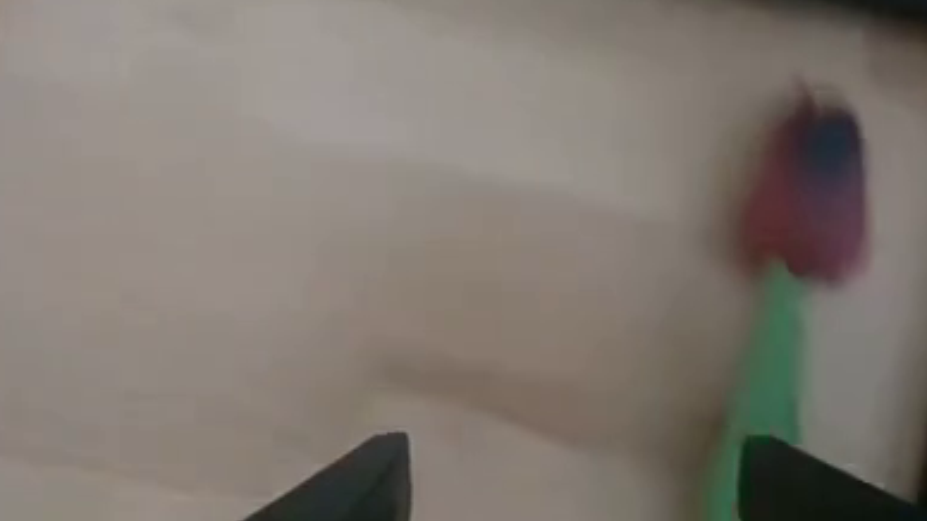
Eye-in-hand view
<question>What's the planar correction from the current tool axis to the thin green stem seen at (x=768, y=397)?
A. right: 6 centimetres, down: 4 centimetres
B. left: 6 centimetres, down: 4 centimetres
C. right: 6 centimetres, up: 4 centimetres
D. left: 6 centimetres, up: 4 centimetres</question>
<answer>A</answer>
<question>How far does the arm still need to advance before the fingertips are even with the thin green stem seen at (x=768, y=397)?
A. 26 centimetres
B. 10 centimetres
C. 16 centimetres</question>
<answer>B</answer>
